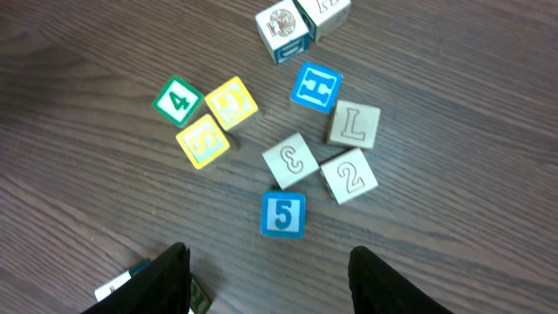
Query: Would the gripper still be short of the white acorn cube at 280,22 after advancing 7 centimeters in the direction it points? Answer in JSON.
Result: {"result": true}
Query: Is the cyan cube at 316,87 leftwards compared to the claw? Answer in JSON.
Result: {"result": false}
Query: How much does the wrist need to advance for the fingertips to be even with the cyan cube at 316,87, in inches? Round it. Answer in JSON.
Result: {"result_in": 5}
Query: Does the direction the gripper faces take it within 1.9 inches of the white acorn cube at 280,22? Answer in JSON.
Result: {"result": false}
